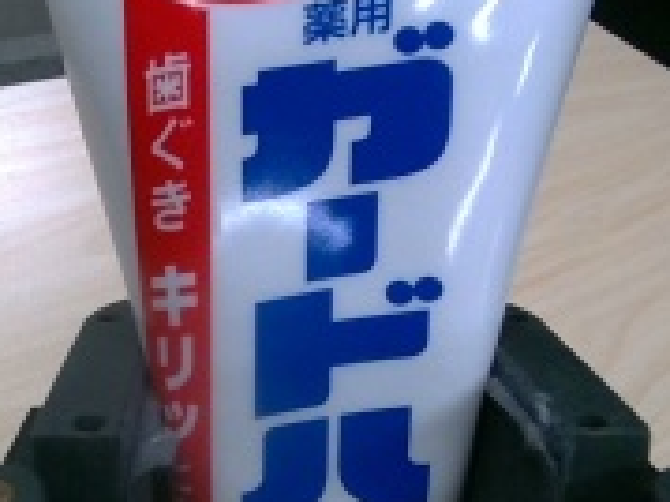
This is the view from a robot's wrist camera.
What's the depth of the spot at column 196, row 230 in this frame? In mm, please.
Around 72 millimetres.

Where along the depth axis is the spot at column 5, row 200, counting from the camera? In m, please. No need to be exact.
Around 0.30 metres.

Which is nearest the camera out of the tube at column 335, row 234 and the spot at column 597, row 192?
The tube at column 335, row 234.

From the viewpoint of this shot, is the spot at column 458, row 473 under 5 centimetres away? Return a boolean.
False

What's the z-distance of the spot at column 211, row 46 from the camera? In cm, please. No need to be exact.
Around 7 centimetres.

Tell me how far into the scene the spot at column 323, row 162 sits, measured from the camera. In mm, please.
Around 72 millimetres.

